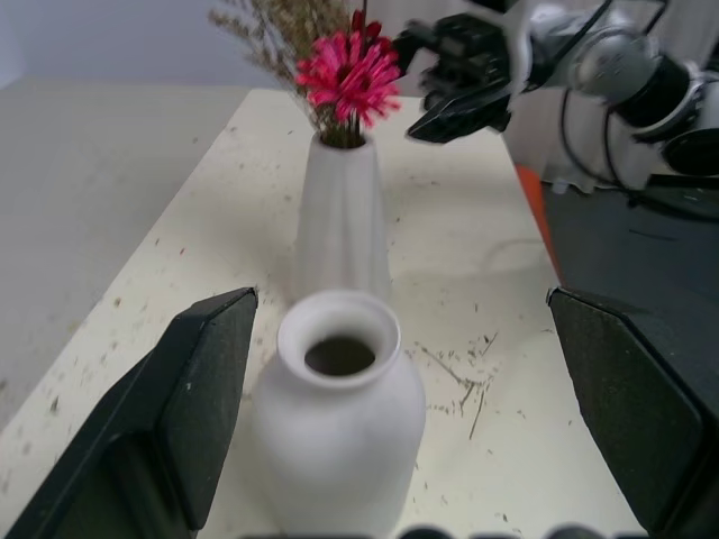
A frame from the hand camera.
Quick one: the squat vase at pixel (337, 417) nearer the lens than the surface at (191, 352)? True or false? false
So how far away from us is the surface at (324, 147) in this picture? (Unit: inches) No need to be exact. 10
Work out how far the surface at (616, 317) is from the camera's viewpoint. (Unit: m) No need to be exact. 0.08
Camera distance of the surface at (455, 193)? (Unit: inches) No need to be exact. 19
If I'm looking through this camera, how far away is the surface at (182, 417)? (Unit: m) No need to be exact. 0.06
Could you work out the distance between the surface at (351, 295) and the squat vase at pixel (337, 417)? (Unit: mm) 47
